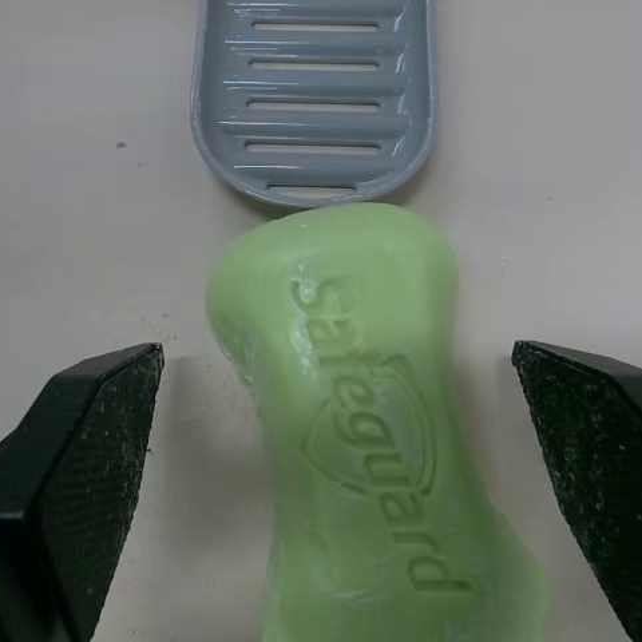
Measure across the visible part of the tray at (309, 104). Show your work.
Physical span: about 5.2 cm
Edge pixels: (191, 104), (435, 104)
Span in pixels = 435 - 191 = 244 px
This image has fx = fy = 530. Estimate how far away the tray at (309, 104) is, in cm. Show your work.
Distance = focal length * physical span / span in pixels = 530 * 5.2 / 244 = 11.3 cm
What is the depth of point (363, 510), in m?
0.077
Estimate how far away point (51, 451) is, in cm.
6.2
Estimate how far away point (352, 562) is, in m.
0.075
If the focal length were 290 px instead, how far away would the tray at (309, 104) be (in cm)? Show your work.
Distance = focal length * physical span / span in pixels = 290 * 5.2 / 244 = 6.2 cm
